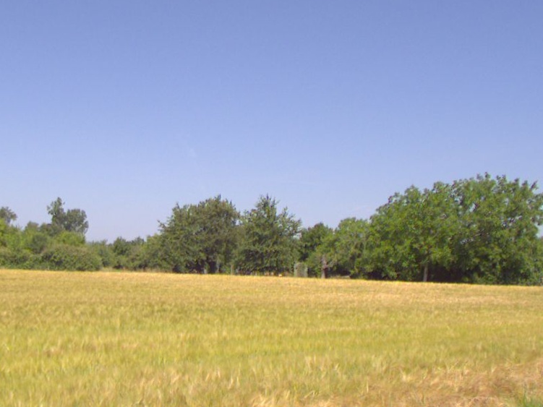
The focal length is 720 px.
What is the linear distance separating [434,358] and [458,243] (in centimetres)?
6081

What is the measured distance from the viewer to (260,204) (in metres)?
77.3

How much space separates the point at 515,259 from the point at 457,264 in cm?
619

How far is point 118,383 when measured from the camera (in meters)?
8.88

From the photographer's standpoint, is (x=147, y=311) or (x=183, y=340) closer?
(x=183, y=340)

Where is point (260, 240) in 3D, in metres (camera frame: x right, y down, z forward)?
(-1.26, 3.74, 76.63)

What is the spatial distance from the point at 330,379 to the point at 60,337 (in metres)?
6.06

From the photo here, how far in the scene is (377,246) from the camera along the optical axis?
246 ft

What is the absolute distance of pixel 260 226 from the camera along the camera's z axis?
76376 mm

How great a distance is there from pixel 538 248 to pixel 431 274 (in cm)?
960

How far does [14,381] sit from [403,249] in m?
66.9

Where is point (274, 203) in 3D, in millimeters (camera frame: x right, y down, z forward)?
(141, 73, 77174)

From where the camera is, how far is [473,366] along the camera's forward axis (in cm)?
1143

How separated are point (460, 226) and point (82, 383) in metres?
64.2

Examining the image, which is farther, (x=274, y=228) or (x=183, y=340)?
(x=274, y=228)

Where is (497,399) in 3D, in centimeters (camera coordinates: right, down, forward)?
(226, 194, 781)

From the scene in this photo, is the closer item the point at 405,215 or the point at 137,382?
the point at 137,382

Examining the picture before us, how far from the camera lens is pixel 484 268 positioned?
7209 centimetres

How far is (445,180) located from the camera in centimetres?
7607

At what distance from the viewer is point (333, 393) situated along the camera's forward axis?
26.9ft

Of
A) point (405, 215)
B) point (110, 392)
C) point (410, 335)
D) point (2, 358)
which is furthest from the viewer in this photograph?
point (405, 215)

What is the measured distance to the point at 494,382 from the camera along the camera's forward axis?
911 centimetres

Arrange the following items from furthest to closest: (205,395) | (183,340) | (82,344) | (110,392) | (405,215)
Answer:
1. (405,215)
2. (183,340)
3. (82,344)
4. (110,392)
5. (205,395)
